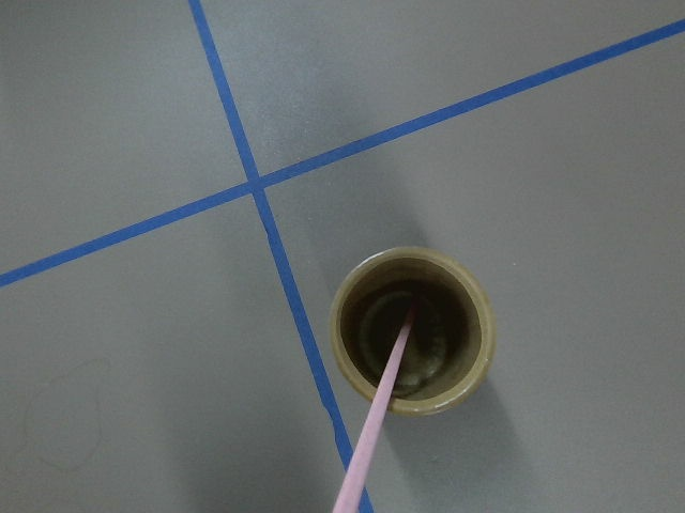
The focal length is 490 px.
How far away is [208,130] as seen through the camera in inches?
16.10

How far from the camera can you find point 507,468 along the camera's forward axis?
342 millimetres

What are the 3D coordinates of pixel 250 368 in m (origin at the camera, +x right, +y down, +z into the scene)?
(-0.069, 0.085, 0.369)

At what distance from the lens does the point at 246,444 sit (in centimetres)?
35.9

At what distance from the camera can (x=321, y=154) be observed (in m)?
0.397

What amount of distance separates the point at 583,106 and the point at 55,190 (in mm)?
433

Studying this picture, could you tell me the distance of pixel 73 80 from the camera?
429 millimetres

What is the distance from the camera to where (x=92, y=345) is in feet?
1.256

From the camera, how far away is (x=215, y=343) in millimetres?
375

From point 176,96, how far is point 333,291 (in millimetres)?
214

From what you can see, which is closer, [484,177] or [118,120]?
[484,177]

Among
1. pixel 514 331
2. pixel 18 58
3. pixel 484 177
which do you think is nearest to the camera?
pixel 514 331

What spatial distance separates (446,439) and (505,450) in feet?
0.134

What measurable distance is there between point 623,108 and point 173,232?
0.365 metres

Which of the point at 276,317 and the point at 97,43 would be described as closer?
the point at 276,317

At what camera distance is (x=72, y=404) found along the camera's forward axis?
1.231 feet

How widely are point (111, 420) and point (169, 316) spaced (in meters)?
0.087

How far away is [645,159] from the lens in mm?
374

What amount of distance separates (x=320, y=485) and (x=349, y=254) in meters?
0.167

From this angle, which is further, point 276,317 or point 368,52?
point 368,52

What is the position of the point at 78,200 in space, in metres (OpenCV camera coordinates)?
(-0.218, -0.045, 0.407)

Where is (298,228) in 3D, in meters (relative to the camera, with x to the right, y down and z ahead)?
(-0.036, -0.021, 0.387)

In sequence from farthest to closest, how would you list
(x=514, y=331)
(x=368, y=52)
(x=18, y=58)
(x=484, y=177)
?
1. (x=18, y=58)
2. (x=368, y=52)
3. (x=484, y=177)
4. (x=514, y=331)
